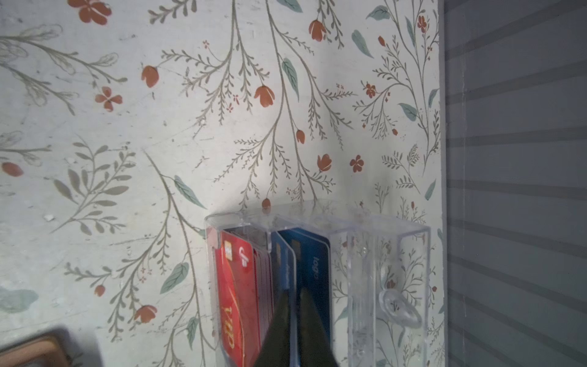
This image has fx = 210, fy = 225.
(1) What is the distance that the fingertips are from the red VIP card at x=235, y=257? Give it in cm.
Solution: ~4.6cm
